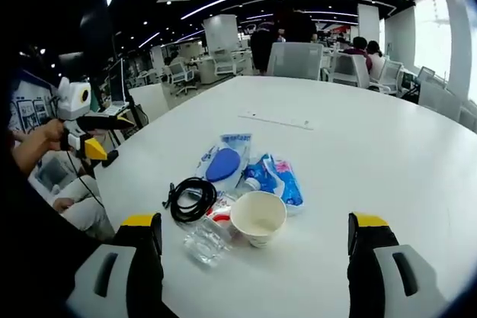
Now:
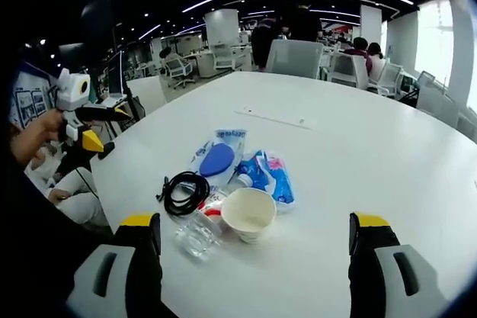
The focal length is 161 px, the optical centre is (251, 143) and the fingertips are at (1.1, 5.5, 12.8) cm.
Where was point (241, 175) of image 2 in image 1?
[248, 179]
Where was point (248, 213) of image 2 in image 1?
[256, 216]
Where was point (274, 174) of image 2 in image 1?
[282, 176]
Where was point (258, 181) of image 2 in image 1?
[266, 185]
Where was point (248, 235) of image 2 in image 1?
[258, 239]
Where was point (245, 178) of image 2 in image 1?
[253, 181]
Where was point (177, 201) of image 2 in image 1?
[183, 208]
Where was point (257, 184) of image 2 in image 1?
[265, 187]
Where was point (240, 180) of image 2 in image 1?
[247, 184]
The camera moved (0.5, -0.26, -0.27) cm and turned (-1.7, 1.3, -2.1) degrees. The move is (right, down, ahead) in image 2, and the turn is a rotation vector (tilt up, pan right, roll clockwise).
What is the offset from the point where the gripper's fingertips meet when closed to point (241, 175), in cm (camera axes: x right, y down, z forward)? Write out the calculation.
Match in image 1: (248, 179)
Lens distortion: small
With the camera's turn undone = (248, 179) rotated by (1.7, -1.3, 2.1) degrees = (243, 174)
Disparity in x = 243 − 241 = 2 px, too small to triangulate
Depth by eye ≈ 30.8 cm
Right of the camera ≈ -2.1 cm
Down from the camera ≈ 6.3 cm
Offset = (right, down, depth) − fingertips = (-2.1, 6.3, 30.8) − (1.1, 5.5, 12.8) = (-3.2, 0.8, 18.0) cm
Between the fingers? no
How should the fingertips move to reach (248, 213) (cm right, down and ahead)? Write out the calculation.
Match in image 1: (256, 216)
Lens distortion: small
With the camera's turn undone = (256, 216) rotated by (1.7, -1.3, 2.1) degrees = (250, 210)
Disparity in y = 210 − 213 = -3 px, too small to triangulate
Depth by eye ≈ 24.5 cm
Right of the camera ≈ -0.6 cm
Down from the camera ≈ 11.3 cm
Offset = (right, down, depth) − fingertips = (-0.6, 11.3, 24.5) − (1.1, 5.5, 12.8) = (-1.7, 5.8, 11.7) cm
Between the fingers? no
